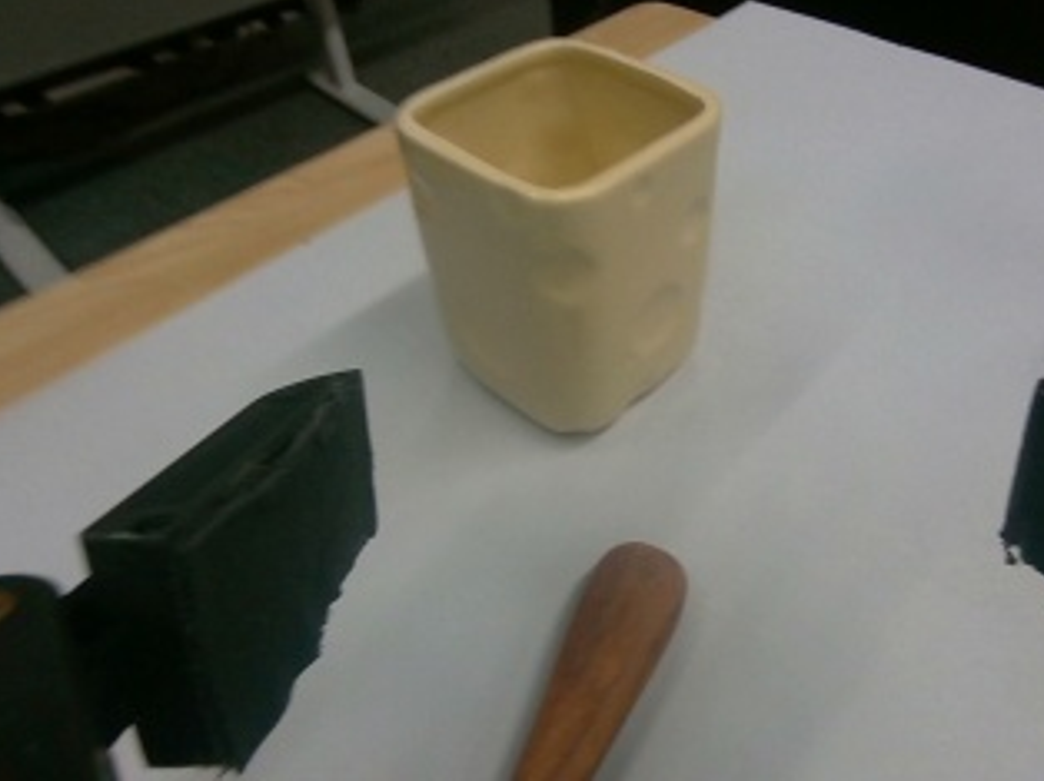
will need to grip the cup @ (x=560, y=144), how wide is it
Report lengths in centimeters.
roughly 10 centimeters
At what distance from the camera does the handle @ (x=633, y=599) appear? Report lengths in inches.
roughly 9 inches
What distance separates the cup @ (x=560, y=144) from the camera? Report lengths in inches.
roughly 11 inches
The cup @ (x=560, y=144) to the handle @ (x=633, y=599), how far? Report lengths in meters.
roughly 0.17 meters
